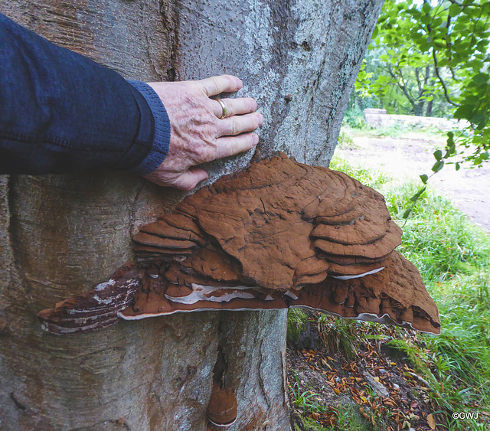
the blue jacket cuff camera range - 20.3 inches
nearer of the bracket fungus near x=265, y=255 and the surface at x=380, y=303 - the bracket fungus near x=265, y=255
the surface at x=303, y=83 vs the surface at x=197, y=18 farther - the surface at x=303, y=83
